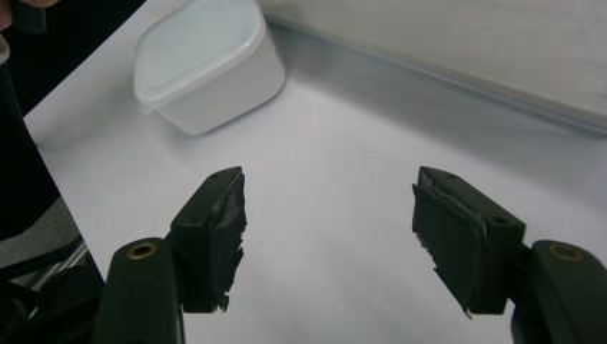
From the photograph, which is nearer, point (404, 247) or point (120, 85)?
point (404, 247)

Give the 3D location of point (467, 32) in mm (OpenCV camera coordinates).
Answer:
(120, -101, 225)

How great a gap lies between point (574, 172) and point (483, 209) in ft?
0.490

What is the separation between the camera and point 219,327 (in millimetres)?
211

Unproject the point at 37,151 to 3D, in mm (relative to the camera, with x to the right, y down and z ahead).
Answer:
(-348, -27, 406)

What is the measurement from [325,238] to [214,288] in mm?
145

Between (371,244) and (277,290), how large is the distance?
2.76 inches

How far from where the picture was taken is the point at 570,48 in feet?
0.629

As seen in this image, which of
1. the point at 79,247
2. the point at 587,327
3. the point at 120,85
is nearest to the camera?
the point at 587,327

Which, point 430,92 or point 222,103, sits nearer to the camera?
point 430,92

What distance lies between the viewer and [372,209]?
208 mm

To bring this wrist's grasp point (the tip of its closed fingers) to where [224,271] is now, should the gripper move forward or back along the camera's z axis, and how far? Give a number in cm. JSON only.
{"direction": "back", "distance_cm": 3.4}

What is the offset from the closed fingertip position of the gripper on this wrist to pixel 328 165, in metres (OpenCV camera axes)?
(0.011, -0.011, 0.123)

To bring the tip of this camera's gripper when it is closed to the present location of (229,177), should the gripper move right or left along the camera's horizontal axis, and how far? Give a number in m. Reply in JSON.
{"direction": "left", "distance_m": 0.031}

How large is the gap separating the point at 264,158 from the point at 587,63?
22.2 cm

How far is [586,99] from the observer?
175 millimetres

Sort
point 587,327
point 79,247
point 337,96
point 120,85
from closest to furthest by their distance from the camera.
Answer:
point 587,327 → point 337,96 → point 120,85 → point 79,247

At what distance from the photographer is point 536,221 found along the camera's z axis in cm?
17.1

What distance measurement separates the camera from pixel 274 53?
0.258m

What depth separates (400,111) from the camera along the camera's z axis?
0.233 metres

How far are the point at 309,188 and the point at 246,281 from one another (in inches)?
3.15

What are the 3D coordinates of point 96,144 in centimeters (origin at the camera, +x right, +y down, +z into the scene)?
(-24.1, -3.2, 36.2)

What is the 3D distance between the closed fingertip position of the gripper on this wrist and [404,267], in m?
0.103

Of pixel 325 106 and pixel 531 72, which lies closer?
pixel 531 72

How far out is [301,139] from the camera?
0.840ft

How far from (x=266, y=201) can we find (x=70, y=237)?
146.7cm

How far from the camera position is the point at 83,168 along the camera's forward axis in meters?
0.348
